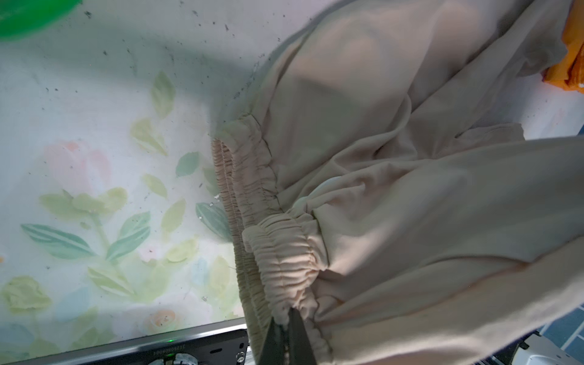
What distance separates point (186, 51) from the camera (m)? Round it. Answer: 0.16 m
Which is closer to the camera if you compare point (145, 22) and point (342, 157)? Answer: point (145, 22)
What depth would a depth sensor at the camera report for point (101, 165) (m)? Round it. Answer: 0.17 m
Is the separation between point (163, 112) and the camera under 0.07 m? Reply YES or NO. Answer: NO
Give an estimate of the distance between point (342, 157) and point (197, 161). [m] Round it. Answer: 0.14 m
